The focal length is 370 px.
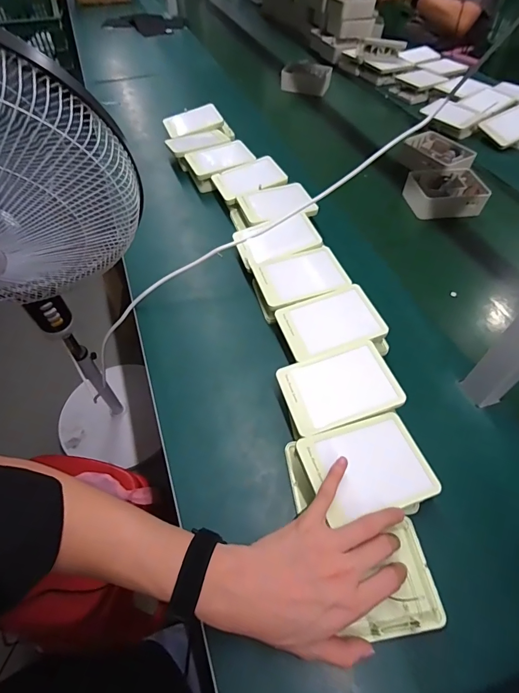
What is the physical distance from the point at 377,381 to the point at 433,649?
0.881ft

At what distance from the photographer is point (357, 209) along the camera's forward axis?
764 mm

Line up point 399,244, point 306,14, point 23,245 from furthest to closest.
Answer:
point 306,14 → point 399,244 → point 23,245

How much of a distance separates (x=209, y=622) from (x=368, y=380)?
1.000 ft

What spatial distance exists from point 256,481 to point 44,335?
0.57 meters

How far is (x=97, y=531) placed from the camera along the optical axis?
0.32 metres

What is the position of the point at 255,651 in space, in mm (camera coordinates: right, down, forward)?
(-4, 295, 361)

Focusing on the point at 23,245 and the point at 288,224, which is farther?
the point at 288,224

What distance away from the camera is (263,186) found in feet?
2.39

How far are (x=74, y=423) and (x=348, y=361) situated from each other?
1034 millimetres

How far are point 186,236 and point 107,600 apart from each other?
682 mm

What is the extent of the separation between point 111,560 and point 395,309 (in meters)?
0.53

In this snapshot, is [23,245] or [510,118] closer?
[23,245]

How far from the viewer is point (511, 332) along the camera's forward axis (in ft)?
1.36

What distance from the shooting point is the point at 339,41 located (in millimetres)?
1272

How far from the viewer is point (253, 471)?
464 millimetres

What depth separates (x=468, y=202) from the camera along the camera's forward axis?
747 millimetres

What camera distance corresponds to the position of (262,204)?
2.344 ft

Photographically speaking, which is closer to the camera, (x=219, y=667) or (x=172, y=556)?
(x=172, y=556)

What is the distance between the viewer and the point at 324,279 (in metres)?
0.70

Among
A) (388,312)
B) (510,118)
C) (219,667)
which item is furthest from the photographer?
(510,118)

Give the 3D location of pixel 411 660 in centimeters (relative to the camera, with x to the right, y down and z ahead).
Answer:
(14.0, 28.8, 34.2)

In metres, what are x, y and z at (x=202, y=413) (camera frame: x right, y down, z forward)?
(-0.078, 0.091, 0.511)
